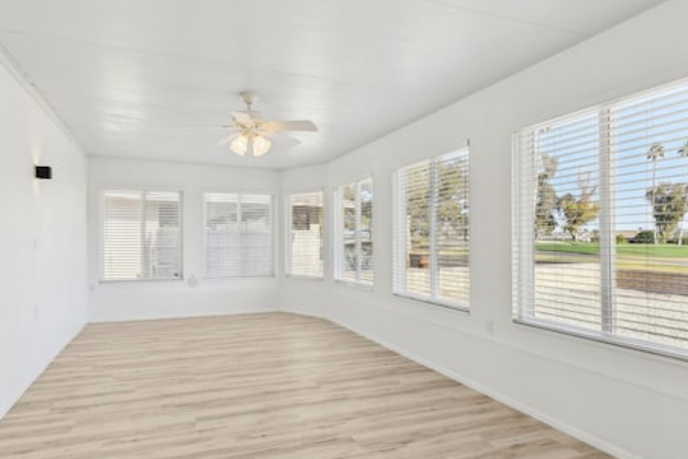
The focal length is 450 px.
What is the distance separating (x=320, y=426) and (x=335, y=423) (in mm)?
119

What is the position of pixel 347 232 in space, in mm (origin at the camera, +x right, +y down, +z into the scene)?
(52, 55, 6940)

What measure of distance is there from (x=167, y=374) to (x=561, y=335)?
358 cm

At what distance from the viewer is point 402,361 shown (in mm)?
4961

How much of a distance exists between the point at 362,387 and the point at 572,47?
124 inches

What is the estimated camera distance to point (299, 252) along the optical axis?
26.5ft

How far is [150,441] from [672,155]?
362 centimetres

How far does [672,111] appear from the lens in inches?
101

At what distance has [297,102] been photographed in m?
4.33

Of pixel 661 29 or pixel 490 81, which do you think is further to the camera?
pixel 490 81

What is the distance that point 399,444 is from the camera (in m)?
2.92

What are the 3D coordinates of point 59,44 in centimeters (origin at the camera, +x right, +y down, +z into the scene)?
(-192, -124, 307)

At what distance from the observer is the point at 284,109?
15.0ft

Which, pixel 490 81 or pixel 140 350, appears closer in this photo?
pixel 490 81

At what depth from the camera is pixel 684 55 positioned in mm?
2489

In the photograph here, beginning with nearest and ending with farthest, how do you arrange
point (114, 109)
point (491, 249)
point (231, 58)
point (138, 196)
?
point (231, 58) < point (491, 249) < point (114, 109) < point (138, 196)

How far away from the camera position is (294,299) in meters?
8.07

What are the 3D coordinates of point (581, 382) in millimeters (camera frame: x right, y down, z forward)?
(1582, 1026, 3015)

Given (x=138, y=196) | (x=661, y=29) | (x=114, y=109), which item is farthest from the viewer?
(x=138, y=196)

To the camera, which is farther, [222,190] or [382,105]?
[222,190]

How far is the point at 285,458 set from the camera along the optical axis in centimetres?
273

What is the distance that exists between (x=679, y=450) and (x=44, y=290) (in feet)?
17.3

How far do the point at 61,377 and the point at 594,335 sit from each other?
463cm
